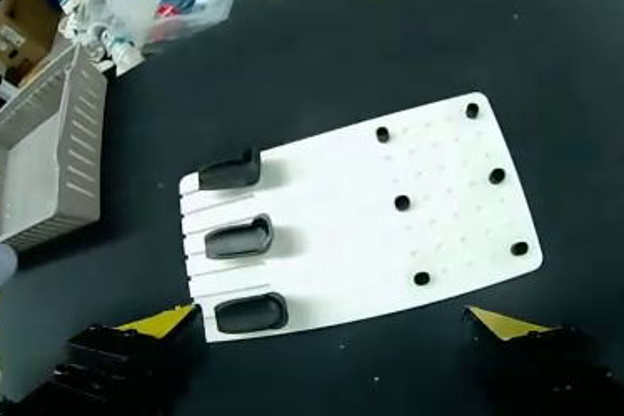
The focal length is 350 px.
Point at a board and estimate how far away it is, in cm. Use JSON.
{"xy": [359, 214], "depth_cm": 28.2}
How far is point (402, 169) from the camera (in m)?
0.284
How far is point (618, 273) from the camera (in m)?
0.224
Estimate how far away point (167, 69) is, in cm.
39.5
